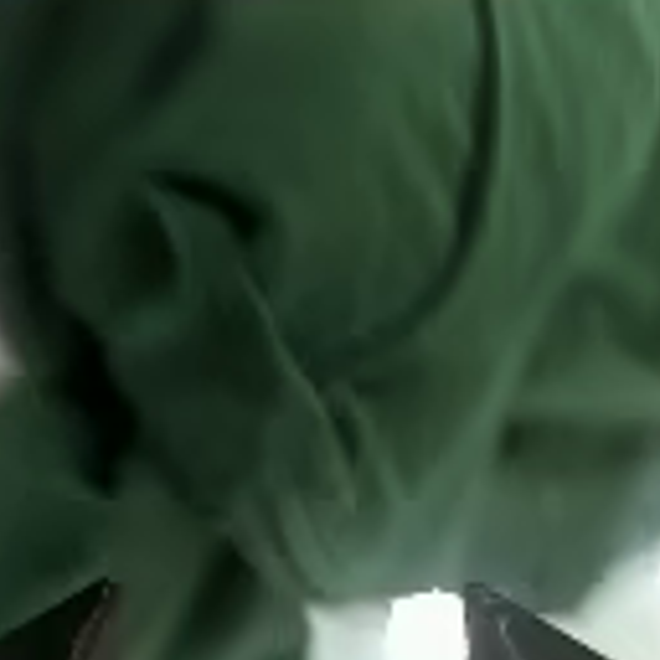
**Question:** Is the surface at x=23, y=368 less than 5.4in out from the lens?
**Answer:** no

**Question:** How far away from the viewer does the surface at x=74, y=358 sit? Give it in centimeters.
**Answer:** 24.3cm

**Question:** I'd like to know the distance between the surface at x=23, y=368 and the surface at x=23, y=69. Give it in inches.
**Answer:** 2.2in

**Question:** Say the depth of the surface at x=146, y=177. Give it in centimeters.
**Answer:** 23.7cm

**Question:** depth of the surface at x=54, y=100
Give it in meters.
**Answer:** 0.227m

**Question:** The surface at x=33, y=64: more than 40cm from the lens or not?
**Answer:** no

